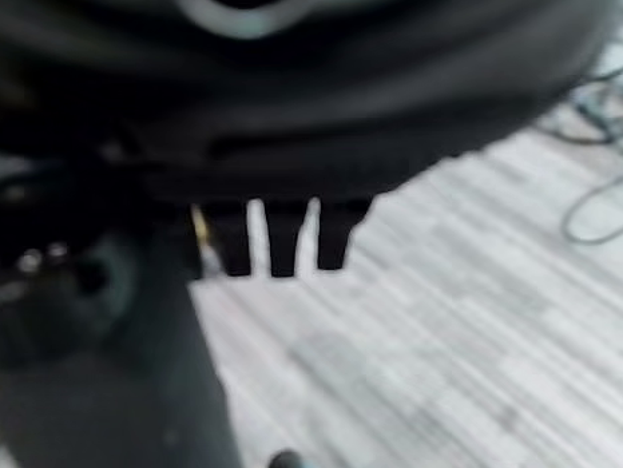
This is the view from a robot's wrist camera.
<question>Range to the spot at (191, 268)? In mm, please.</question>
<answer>Maybe 86 millimeters.</answer>
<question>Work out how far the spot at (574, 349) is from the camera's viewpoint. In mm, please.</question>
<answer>It's 606 millimeters away.</answer>
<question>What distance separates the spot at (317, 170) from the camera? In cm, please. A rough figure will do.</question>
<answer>The spot at (317, 170) sits about 7 centimeters away.</answer>
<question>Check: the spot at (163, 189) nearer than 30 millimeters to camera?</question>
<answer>no</answer>
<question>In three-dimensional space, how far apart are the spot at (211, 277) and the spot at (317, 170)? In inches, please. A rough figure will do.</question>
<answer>Estimated: 25 inches.</answer>
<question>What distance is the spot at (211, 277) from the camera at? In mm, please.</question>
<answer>Estimated at 684 millimeters.</answer>
